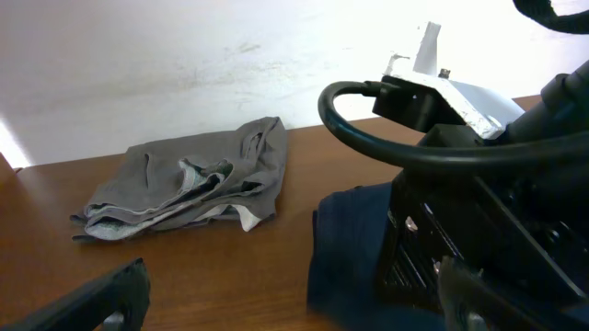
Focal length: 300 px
Operator: Assess if point [64, 266] is at a larger distance from the camera than point [179, 26].
Robot: Nope
Operator: How far off is point [188, 194] from whoever took this picture in centimeters? Use a full sentence.
Robot: The camera's distance to point [188, 194] comes out to 39.9 cm.
Operator: What depth does the camera see point [349, 159] at in centimeters? Use a full sentence.
Robot: The range from the camera to point [349, 159] is 49.6 cm.
Operator: Which object, point [476, 245] or point [202, 283], has more distance to the camera? Use a full sentence.
Robot: When point [476, 245] and point [202, 283] are compared by camera distance, the farther is point [202, 283].
Operator: I'm wondering how far point [476, 245] is from point [202, 283]. Give it in centimeters. Use a full sentence.
Robot: The distance separating point [202, 283] and point [476, 245] is roughly 28.1 cm.
Operator: what depth is point [503, 226] at
Give it in centimeters. Use a full sentence.
Robot: Point [503, 226] lies at roughly 9.7 cm from the camera.
